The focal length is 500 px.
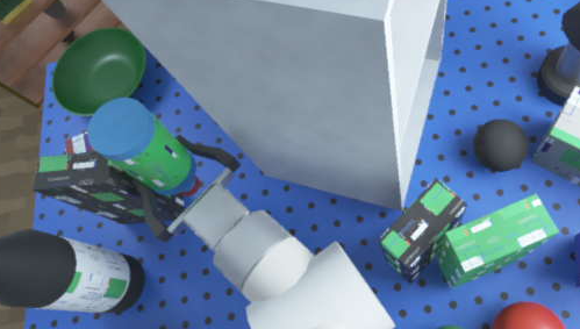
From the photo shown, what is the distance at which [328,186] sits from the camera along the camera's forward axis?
64.8cm

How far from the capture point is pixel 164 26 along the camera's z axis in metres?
0.340

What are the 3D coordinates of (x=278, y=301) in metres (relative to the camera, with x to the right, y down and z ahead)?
(-0.010, 0.123, 0.467)

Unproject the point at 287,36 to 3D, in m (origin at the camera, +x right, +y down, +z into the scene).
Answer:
(-0.001, -0.077, 0.296)

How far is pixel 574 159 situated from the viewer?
1.815ft

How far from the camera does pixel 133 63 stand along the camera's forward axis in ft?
2.673

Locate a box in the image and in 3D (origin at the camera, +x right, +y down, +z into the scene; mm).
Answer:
[494, 241], at (181, 68, 437)

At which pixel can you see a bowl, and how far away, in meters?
(98, 70), 0.828 meters

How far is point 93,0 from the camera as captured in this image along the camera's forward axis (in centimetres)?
173.1

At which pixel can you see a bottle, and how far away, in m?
[143, 147], 0.490 m

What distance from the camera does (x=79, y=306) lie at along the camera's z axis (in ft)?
1.970

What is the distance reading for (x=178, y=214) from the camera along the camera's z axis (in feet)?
2.311

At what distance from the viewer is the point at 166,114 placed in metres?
0.777
